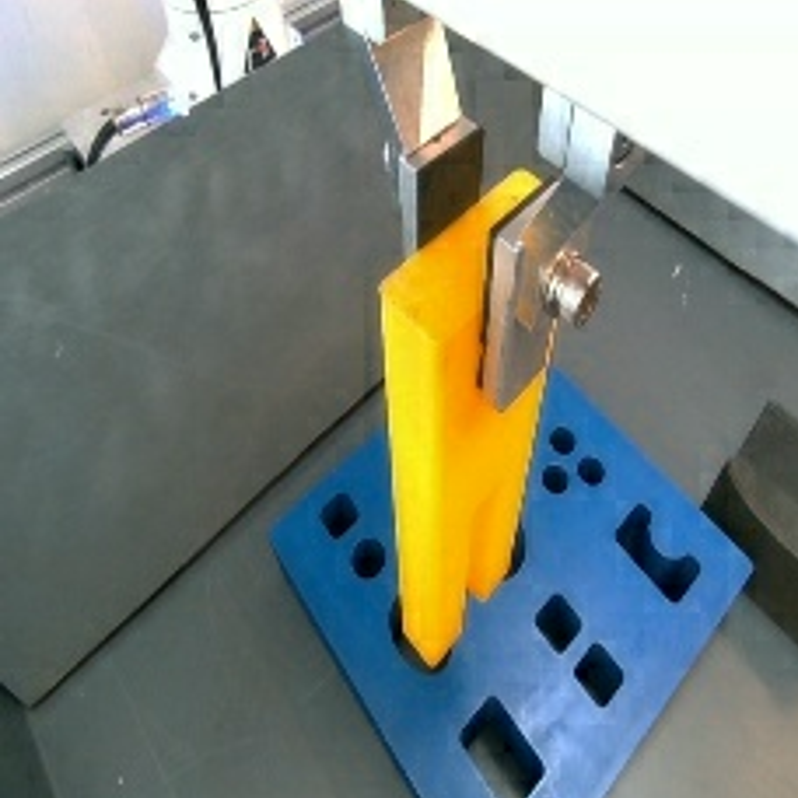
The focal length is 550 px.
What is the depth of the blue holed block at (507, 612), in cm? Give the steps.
Actual size ≈ 22.6 cm
Edges: (381, 731), (657, 473)
Size in pixels = √((657 − 381)² + (731 − 473)²) = 378 px
Depth = focal length × actual size ÷ size in pixels = 550 × 22.6 ÷ 378 = 32.9 cm
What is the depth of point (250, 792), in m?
0.34
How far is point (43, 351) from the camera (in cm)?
33.2
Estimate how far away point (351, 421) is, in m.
0.47
